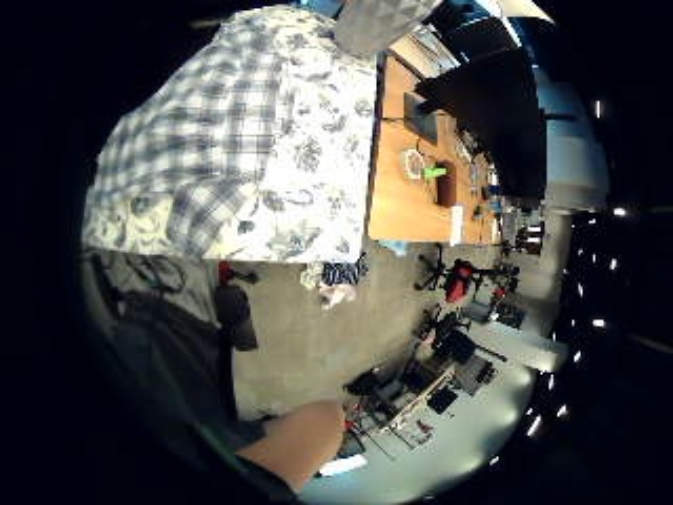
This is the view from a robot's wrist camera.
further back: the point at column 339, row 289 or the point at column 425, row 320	the point at column 425, row 320
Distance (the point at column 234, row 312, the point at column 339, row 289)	35.9 inches
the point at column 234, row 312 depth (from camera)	15.4 inches
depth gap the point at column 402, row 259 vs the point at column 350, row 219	50.8 inches
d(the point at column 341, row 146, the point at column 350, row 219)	7.0 inches
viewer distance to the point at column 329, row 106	12.8 inches
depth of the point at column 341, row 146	14.1 inches
